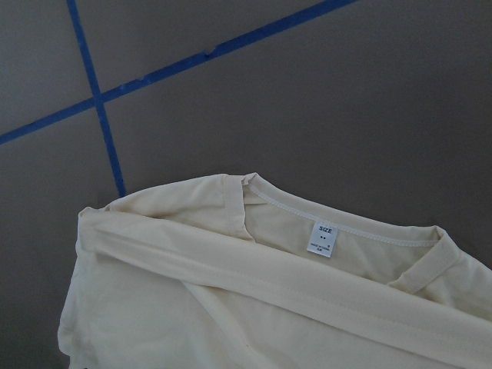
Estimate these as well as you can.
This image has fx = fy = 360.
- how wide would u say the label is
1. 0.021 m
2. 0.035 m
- 1.
